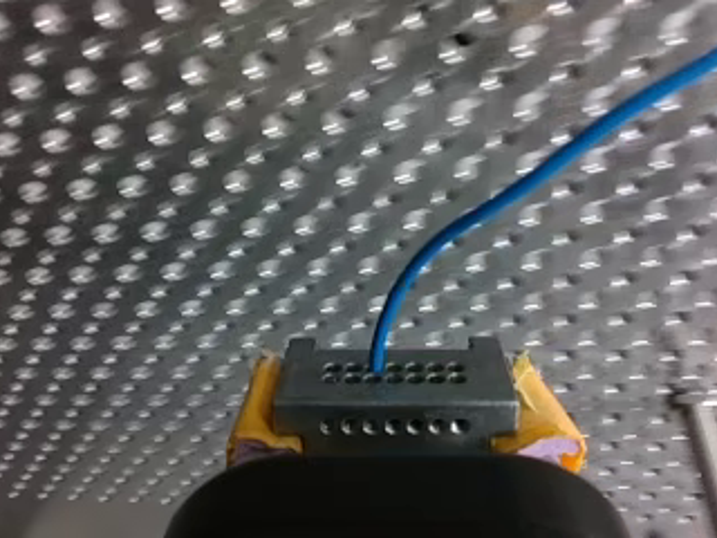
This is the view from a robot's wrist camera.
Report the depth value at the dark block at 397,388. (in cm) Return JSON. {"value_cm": 11.2}
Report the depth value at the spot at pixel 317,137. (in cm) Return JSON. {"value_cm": 22.2}
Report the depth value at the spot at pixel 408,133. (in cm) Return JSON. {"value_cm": 21.6}
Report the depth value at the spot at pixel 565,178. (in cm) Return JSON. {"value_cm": 21.8}
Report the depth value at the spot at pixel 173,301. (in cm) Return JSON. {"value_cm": 28.2}
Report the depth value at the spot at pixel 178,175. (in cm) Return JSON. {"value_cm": 24.1}
